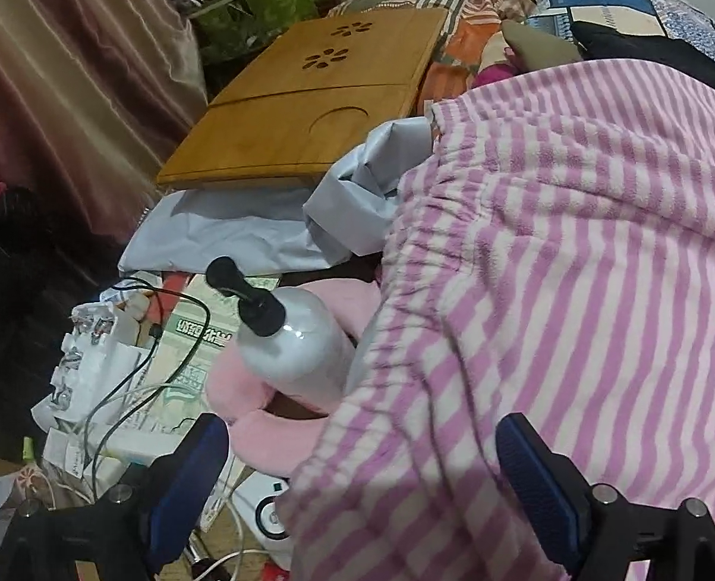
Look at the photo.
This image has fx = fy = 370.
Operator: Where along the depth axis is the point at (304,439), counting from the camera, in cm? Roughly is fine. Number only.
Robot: 28
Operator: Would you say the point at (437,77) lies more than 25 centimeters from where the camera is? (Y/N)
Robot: Y.
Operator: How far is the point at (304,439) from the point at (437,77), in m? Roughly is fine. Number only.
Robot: 0.49
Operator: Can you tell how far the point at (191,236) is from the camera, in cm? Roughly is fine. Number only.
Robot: 47
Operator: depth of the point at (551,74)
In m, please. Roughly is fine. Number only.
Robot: 0.24
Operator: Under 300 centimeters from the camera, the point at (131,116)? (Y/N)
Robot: Y.
